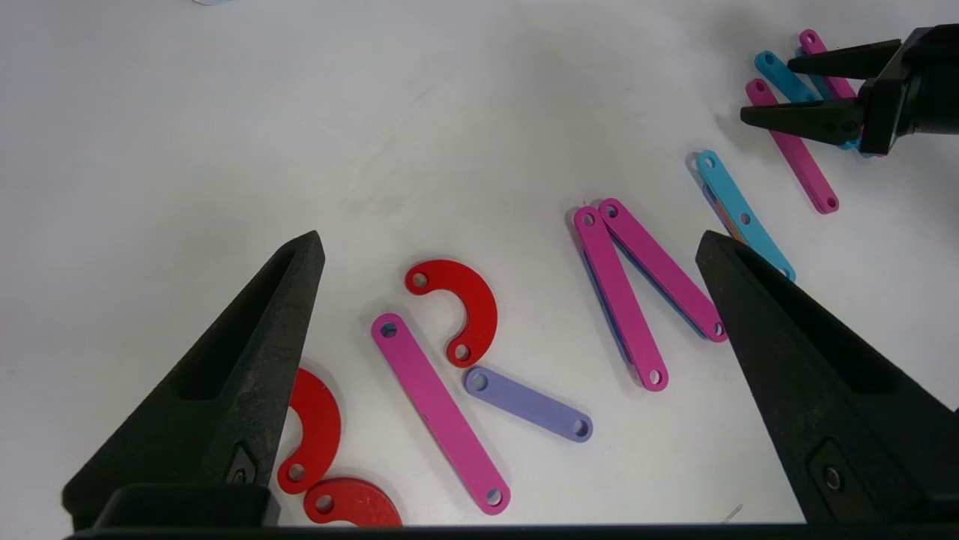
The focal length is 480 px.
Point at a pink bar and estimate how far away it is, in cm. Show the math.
Position in the image: (421, 383)
Edge pixels: (379, 316), (501, 511)
Size in pixels = √((501 - 379)² + (511 - 316)²) = 230 px
Physical size ≈ 13.0 cm
Depth = focal length × physical size / size in pixels = 480 × 13.0 / 230 = 27.1 cm
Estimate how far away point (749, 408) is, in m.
0.336
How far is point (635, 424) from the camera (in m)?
0.313
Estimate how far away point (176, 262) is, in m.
0.267
